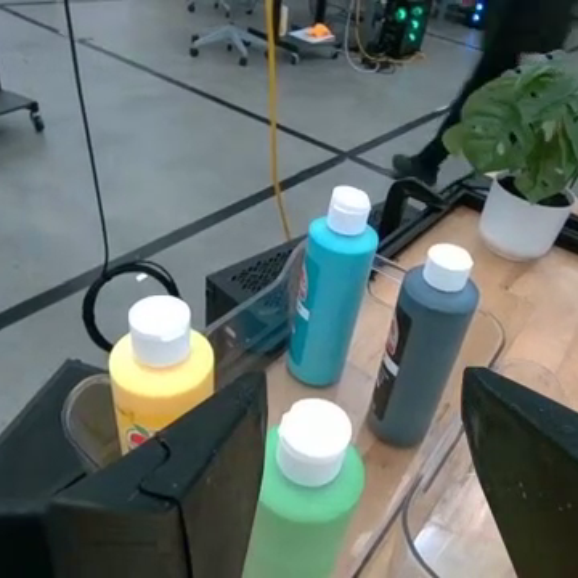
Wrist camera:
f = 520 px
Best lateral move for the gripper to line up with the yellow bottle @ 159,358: left.
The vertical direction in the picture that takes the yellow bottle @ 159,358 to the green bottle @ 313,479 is down.
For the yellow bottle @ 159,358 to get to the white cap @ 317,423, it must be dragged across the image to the right.
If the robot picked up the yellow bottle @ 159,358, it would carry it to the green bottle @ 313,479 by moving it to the right in the frame.
